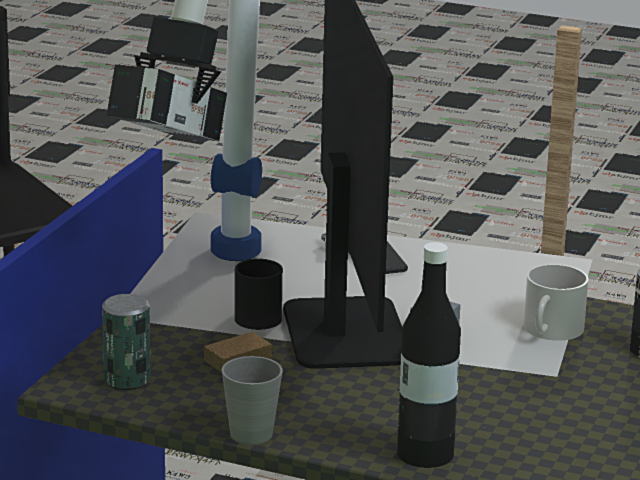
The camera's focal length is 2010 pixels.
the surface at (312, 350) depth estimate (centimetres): 293
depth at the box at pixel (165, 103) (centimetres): 275
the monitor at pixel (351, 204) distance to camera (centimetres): 288
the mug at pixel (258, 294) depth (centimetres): 299
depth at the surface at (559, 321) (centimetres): 299
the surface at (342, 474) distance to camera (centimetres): 265
